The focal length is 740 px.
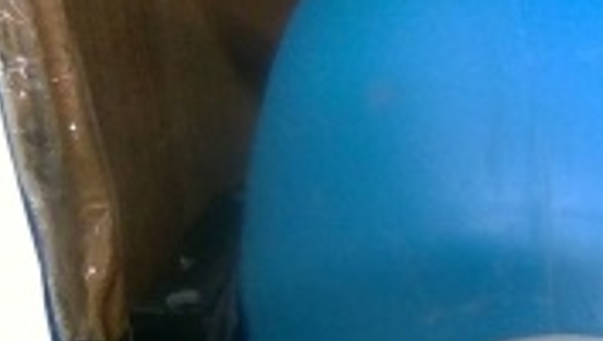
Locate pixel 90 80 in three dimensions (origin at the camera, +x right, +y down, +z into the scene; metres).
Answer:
(-0.021, -0.009, 0.081)

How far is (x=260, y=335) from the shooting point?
0.254ft

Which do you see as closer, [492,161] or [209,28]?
[492,161]

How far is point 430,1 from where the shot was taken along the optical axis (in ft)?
0.239

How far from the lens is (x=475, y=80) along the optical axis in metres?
0.069

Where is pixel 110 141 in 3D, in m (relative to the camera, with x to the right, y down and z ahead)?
(-0.020, -0.003, 0.085)

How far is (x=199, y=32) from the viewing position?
3.84 inches

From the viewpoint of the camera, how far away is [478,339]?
0.217 feet

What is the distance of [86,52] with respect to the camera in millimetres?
81

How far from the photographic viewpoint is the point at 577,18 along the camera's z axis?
2.75 inches

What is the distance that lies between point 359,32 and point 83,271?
34mm

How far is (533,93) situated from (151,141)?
0.127 feet

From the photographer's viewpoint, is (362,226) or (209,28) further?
(209,28)

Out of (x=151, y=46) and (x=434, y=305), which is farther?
(x=151, y=46)

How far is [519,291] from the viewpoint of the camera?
0.065 m

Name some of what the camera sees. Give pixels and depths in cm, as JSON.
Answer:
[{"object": "blue bottle", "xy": [516, 165], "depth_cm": 6.7}]
